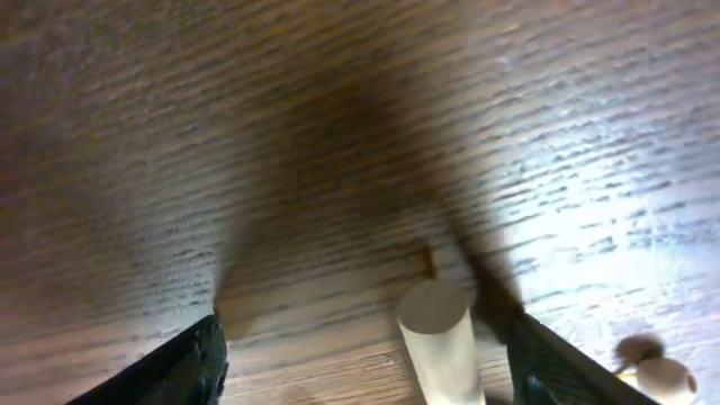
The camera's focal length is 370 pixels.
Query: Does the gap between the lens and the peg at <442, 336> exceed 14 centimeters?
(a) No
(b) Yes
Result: (a)
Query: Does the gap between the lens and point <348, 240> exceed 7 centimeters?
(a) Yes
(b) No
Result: (a)
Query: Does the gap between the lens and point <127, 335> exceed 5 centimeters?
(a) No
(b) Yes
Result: (b)
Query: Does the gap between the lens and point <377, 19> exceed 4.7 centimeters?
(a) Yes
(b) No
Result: (a)
